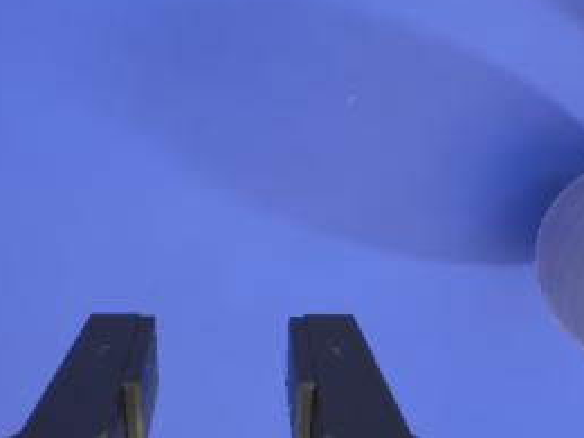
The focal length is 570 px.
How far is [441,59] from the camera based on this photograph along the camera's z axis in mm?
186

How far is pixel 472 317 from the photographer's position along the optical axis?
0.226m

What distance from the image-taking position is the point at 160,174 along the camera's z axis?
0.195 meters

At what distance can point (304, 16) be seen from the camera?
0.177 meters

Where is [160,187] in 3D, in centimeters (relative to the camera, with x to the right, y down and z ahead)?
(-4.6, -1.1, 19.7)

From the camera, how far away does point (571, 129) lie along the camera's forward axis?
19.9 centimetres

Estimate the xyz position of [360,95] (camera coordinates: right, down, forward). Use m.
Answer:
(0.022, -0.041, 0.189)

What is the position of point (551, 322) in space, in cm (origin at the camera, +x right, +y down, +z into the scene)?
(9.7, 3.9, 22.9)

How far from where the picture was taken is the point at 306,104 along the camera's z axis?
0.619ft

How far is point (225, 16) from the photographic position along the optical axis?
176 mm

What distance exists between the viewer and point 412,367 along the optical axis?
23.4 cm

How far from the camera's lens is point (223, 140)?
19.2 cm
